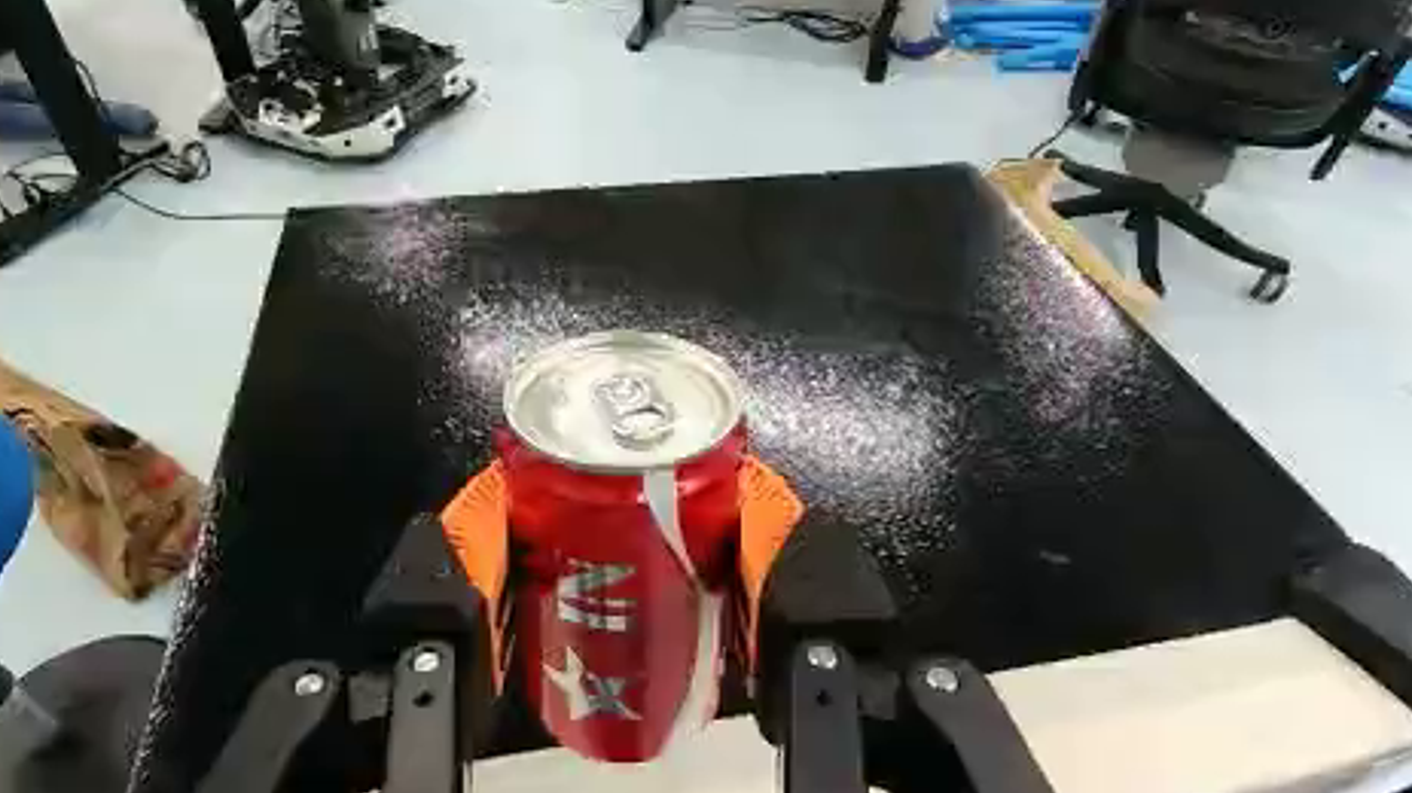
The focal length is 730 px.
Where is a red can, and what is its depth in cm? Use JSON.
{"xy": [626, 419], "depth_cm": 16.5}
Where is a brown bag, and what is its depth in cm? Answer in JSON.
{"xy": [117, 498], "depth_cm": 97.8}
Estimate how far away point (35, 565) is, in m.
1.134
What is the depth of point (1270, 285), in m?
1.720
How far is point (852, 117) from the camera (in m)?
2.346
